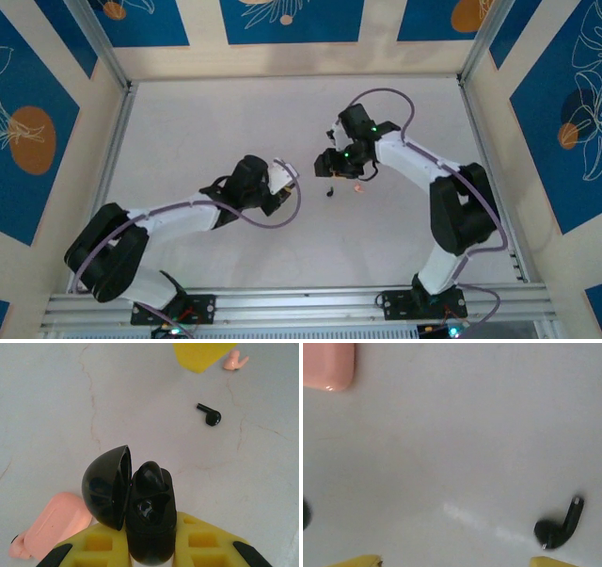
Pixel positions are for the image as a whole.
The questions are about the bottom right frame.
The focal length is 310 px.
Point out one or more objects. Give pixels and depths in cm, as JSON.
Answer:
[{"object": "pink case", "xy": [318, 352], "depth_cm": 19.2}]

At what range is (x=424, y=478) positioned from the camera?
0.197 m

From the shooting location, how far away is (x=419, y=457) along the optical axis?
0.640 feet

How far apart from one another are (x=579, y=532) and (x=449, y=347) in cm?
12.1

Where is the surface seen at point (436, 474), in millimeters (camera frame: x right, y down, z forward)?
(-10, 12, 191)

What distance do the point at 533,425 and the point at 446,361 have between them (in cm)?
6.1

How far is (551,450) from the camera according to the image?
155mm

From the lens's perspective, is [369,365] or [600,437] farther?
[369,365]

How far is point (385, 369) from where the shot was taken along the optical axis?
0.639 feet

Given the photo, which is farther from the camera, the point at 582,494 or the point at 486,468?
the point at 486,468

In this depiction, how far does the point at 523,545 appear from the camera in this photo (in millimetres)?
173

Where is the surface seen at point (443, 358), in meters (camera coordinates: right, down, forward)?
(-0.005, -0.055, 0.174)

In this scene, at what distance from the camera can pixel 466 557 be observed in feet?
0.634

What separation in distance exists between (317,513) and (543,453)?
0.646ft

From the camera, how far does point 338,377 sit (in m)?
0.195

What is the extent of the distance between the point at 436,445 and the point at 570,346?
0.091 meters

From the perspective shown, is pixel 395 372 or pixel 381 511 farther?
pixel 381 511

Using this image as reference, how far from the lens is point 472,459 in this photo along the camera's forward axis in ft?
0.583
